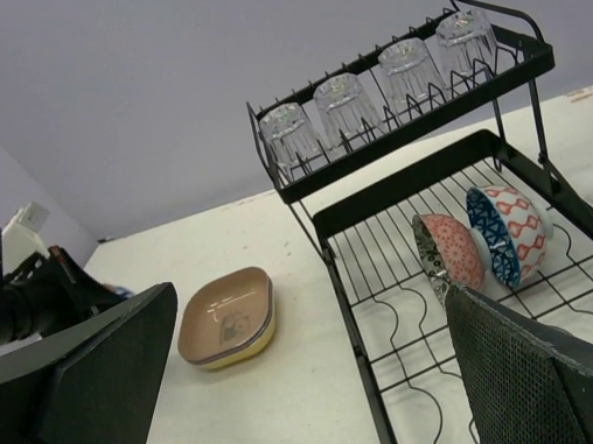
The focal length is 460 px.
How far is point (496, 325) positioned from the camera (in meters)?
0.106

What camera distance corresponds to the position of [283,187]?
0.411m

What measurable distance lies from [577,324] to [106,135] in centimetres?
87.7

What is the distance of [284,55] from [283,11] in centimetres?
7.2

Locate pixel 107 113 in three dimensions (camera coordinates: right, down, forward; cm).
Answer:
(-36.8, -21.2, 90.6)

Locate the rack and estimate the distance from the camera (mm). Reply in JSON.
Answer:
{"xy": [419, 122], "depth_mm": 386}

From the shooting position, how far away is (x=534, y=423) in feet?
0.290

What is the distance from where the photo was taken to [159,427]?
1.977 ft

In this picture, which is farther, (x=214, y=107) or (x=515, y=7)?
(x=214, y=107)

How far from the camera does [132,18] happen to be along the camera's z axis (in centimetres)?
77.0

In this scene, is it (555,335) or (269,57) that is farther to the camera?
(269,57)

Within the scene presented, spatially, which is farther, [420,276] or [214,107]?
[214,107]

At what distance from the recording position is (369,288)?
601 millimetres

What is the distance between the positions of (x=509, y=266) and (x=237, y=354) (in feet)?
1.152

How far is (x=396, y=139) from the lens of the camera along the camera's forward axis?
390 millimetres

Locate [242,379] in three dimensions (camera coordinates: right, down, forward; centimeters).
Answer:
(-7.0, 20.3, 59.4)

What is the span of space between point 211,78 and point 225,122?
3.53 inches

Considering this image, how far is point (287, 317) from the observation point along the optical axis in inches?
25.06
